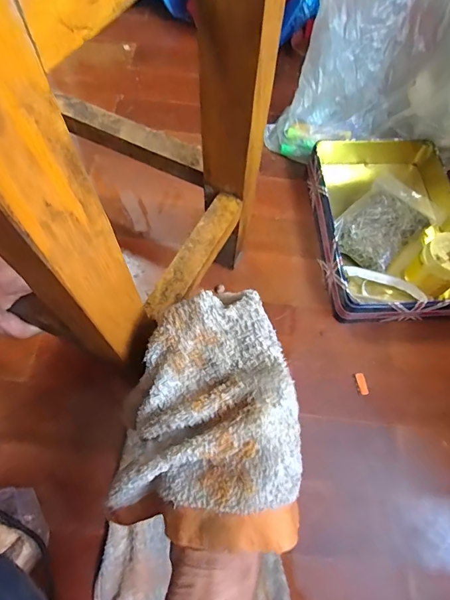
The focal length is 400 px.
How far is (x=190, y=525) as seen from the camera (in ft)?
0.78

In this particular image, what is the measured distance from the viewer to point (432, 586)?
0.42 metres

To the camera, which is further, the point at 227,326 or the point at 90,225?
the point at 227,326

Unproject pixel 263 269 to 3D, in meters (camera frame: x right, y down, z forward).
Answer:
(0.055, -0.043, 0.560)

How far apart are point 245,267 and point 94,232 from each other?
0.39 meters

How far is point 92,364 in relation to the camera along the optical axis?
489 mm

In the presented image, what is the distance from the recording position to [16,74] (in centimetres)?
10.8

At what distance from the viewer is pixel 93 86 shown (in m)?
0.70

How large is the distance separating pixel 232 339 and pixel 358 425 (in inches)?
12.18

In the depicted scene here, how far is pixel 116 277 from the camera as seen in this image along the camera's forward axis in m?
0.22

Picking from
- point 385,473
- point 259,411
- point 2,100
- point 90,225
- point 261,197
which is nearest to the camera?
point 2,100

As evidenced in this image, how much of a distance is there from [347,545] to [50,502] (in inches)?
12.85

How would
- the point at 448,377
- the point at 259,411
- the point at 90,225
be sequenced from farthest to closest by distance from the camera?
the point at 448,377 → the point at 259,411 → the point at 90,225

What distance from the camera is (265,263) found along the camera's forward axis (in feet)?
1.85

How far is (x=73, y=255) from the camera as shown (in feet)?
0.56

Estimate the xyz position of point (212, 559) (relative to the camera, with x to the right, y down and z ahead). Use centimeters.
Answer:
(-0.8, 15.4, 23.4)

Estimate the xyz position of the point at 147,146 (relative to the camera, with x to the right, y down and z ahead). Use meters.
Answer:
(-0.084, -0.168, 0.433)

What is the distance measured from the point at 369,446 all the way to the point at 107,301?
0.38 metres

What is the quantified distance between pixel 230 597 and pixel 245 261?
40.0 cm

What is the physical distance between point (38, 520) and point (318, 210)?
0.51 meters

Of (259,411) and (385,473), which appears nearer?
(259,411)

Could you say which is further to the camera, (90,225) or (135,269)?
(135,269)

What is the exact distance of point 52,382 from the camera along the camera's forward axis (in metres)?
0.48
